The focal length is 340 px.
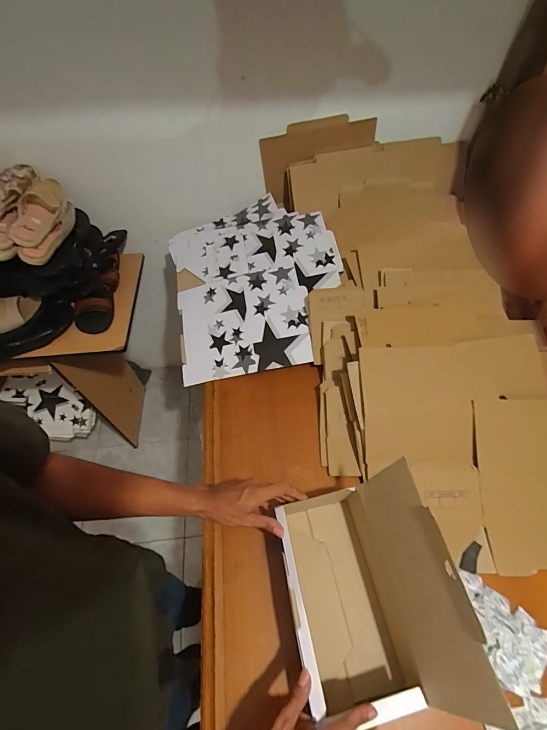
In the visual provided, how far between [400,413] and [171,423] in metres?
1.20

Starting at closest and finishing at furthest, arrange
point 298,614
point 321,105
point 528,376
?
1. point 298,614
2. point 528,376
3. point 321,105

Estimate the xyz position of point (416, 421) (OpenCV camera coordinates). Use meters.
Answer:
(0.287, 0.114, 0.688)

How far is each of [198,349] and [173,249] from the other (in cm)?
35.5

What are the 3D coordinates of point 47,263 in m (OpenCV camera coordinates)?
(-0.570, -0.256, 0.864)

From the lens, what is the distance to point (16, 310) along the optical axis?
908 mm

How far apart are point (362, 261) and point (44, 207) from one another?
83.6 centimetres

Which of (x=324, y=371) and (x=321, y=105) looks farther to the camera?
(x=321, y=105)

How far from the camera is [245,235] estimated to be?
3.285 ft

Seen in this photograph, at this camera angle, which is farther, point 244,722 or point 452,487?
point 452,487

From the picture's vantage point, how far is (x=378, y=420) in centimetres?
68.9

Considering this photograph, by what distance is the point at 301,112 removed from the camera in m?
0.93

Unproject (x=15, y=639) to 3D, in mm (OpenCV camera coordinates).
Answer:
(-177, 188, 236)

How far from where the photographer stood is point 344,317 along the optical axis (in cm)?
85.4

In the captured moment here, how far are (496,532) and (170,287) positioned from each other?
123.7cm

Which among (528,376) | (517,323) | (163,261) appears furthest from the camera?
(163,261)

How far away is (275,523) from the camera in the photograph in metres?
0.55

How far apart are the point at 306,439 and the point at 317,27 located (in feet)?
3.10

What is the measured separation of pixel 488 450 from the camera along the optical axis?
0.67m

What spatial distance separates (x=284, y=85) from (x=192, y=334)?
0.72 m

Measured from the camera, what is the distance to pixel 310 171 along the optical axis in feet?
3.26

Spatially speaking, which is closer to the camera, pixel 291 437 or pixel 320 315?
pixel 291 437

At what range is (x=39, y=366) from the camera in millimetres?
1019
